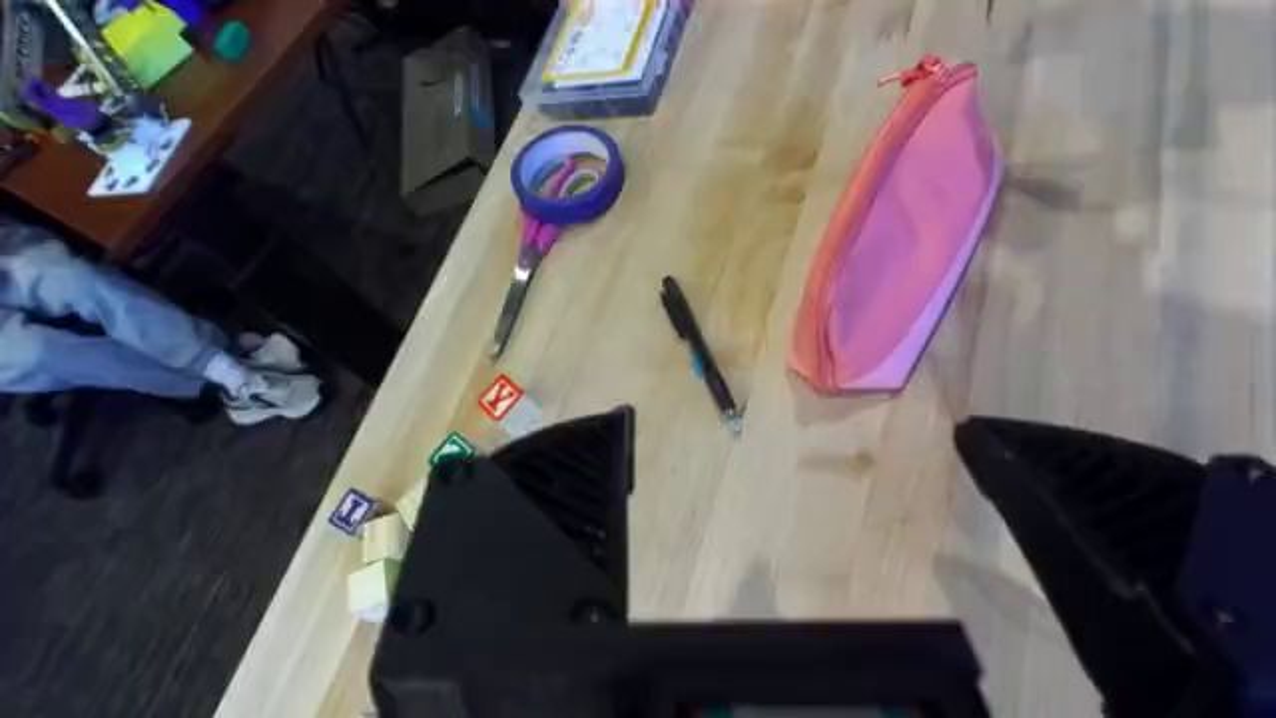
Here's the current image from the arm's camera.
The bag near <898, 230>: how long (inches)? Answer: Looks like 8.9 in.
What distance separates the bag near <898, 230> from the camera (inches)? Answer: Its depth is about 16.9 in.
